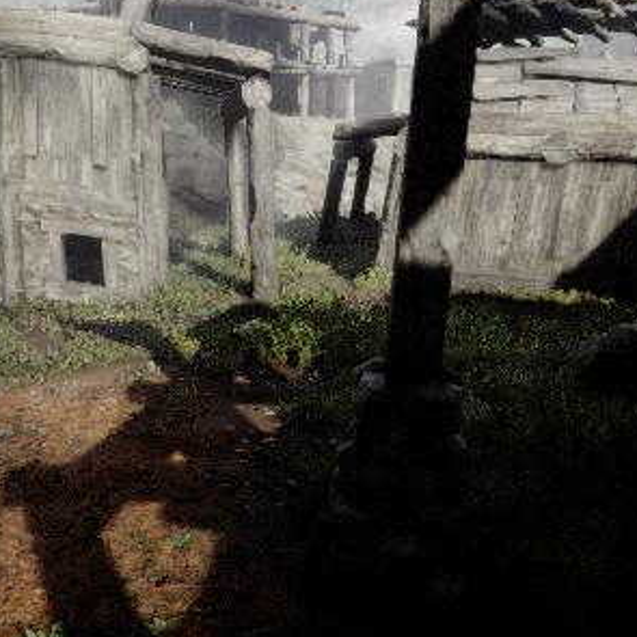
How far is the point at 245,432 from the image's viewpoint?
6422 mm

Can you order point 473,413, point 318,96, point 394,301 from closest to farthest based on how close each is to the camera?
1. point 394,301
2. point 473,413
3. point 318,96

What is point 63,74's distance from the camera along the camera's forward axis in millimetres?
11033

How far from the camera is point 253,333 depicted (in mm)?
9365

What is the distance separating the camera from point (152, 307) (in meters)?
10.9

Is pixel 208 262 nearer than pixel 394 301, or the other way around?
pixel 394 301

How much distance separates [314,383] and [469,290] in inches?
271

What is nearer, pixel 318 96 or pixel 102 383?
pixel 102 383

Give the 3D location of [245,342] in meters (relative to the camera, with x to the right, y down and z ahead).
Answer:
(-0.98, 0.29, 8.88)

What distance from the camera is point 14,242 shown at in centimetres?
1119

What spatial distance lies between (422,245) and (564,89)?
1116cm

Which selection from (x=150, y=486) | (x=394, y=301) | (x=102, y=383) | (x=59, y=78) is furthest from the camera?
(x=59, y=78)

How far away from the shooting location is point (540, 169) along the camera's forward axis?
13.2m

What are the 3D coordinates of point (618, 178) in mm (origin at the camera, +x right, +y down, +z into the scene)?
(4996, -2466, 12990)

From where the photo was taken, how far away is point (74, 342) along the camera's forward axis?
9.17m

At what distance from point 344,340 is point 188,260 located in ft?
28.7

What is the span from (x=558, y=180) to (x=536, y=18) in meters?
5.45

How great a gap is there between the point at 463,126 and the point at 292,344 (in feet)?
16.9

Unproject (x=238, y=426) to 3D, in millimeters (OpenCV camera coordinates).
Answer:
(-787, 1008, 6584)

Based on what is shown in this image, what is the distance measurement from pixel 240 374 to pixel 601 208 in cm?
804

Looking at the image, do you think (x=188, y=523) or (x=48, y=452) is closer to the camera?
(x=188, y=523)

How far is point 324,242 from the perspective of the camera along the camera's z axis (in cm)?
1911

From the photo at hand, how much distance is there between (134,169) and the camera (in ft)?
37.7
